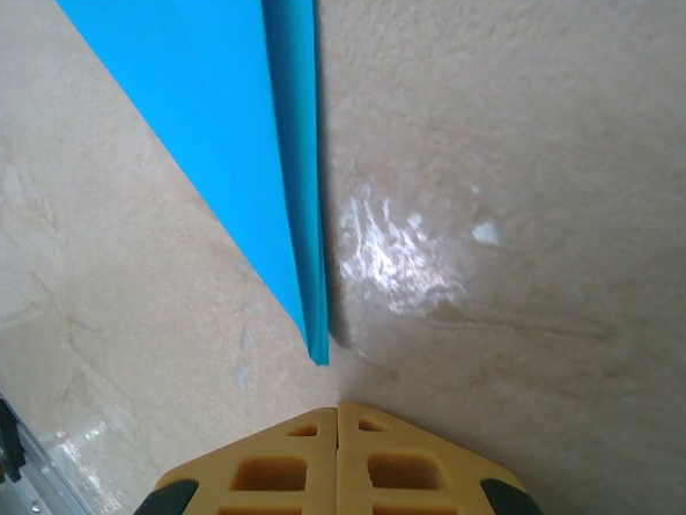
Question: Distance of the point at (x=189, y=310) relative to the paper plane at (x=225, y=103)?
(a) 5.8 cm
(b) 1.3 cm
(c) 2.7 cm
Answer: a

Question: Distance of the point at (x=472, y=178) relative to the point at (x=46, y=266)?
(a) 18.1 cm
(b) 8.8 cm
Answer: a

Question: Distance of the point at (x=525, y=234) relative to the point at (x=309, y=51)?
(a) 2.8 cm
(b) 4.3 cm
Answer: b

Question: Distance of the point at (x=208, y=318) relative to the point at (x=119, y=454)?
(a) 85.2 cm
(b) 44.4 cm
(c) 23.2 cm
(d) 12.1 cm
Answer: d

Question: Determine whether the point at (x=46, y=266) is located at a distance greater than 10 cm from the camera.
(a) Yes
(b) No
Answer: a

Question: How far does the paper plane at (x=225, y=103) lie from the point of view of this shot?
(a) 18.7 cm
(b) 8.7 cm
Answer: b

